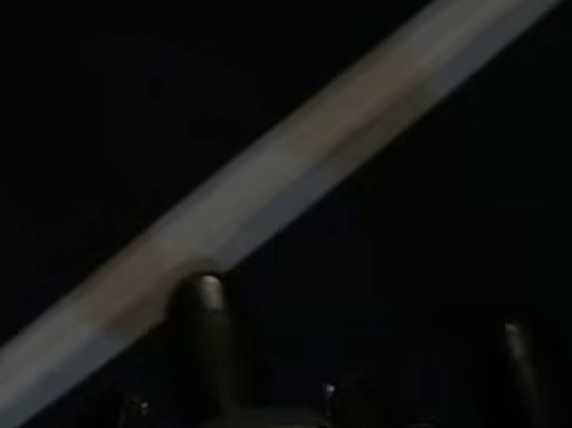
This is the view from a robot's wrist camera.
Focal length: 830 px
Measured from the camera, point (140,307) is 65.2 centimeters away.
Measured from the camera, point (280,122) is 69.2 centimeters away.
Measured from the camera, point (335,143) is 69.6 centimeters away.
Measured from the camera, point (242,291) is 66.6 centimeters away.
